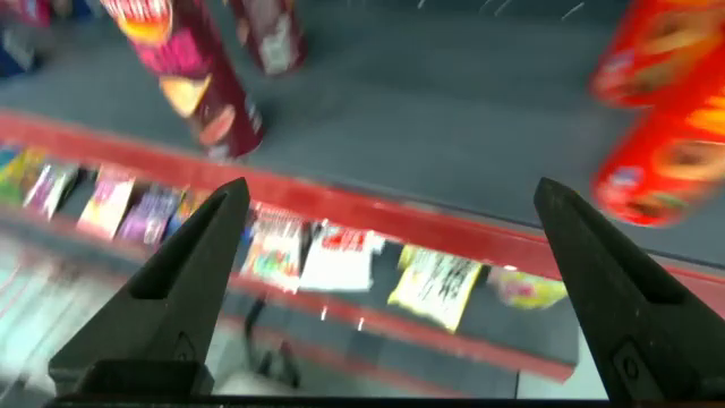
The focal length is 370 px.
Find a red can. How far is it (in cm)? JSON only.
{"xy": [167, 27], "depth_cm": 23.3}
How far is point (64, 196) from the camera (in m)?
0.904
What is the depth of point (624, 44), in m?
0.328
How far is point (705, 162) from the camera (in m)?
0.229
